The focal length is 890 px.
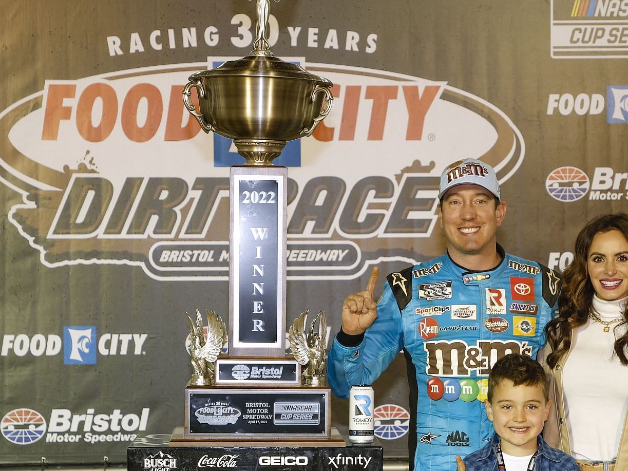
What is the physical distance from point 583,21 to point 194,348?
2.58 metres

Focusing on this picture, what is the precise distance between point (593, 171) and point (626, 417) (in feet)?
6.34

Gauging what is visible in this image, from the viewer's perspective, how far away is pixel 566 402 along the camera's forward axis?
7.96 feet

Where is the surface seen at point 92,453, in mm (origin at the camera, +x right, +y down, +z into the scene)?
(-977, 959, 3876)

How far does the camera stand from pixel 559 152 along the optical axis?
13.4 ft

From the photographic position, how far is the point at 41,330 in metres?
3.88

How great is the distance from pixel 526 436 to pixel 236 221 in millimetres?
950

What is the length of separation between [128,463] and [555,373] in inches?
46.1

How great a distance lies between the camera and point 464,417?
2.58 metres

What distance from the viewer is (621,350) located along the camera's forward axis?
7.88ft

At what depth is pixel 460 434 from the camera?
2.58 m

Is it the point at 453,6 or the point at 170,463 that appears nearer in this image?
the point at 170,463

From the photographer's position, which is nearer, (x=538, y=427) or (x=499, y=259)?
(x=538, y=427)

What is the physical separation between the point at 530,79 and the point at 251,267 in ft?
6.93

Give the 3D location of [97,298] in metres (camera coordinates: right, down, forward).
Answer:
(-0.95, 0.28, 3.91)

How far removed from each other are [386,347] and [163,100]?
1.80 m

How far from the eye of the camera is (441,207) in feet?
8.87

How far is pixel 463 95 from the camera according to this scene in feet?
13.3

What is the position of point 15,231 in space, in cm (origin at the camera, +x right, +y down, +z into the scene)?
(-132, -2, 389)

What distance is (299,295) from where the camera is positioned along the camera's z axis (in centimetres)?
399

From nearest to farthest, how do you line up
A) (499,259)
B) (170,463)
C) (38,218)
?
(170,463) < (499,259) < (38,218)

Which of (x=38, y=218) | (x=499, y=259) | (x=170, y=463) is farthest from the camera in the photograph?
(x=38, y=218)

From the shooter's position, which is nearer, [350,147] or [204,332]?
[204,332]
